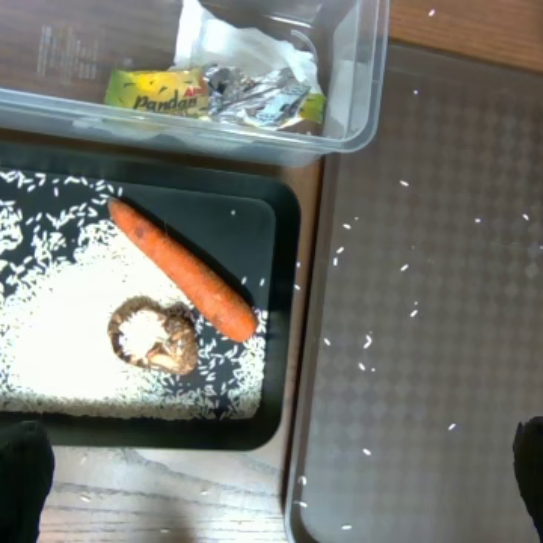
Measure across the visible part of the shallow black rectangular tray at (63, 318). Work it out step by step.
True span ≈ 20.0 cm
Edge pixels: (52, 440), (79, 153)
Apparent span = √((79 − 52)² + (440 − 153)²) = 288 px
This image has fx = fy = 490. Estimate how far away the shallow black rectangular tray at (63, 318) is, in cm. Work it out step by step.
Depth = focal length × true span / apparent span = 490 × 20.0 / 288 = 34.0 cm
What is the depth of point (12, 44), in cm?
33.9
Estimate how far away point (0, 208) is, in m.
0.337
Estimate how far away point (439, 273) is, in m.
0.399
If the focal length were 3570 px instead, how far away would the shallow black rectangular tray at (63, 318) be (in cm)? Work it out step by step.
Depth = focal length × true span / apparent span = 3570 × 20.0 / 288 = 247.9 cm
